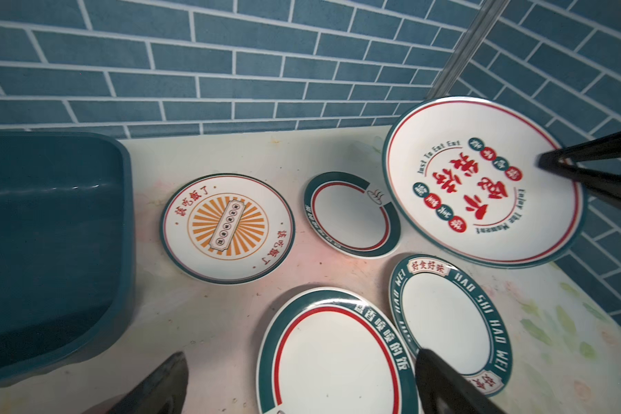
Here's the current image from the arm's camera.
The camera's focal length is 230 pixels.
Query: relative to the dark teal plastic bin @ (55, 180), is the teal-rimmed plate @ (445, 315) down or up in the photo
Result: down
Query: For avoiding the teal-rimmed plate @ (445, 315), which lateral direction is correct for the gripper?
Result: left
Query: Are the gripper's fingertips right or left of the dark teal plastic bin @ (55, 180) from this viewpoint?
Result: right
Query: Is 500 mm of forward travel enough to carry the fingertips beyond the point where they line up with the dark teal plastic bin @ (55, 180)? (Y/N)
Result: Y.
